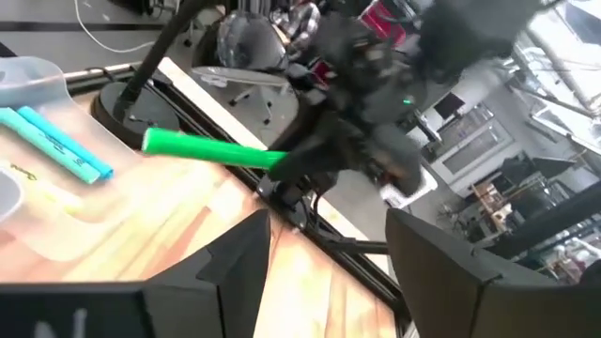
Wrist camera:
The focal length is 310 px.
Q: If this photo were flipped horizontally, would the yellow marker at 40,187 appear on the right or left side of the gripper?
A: right
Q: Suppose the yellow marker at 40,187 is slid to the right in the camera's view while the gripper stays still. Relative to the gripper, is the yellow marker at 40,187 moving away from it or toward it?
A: toward it
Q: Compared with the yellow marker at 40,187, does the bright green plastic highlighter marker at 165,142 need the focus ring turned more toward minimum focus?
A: yes
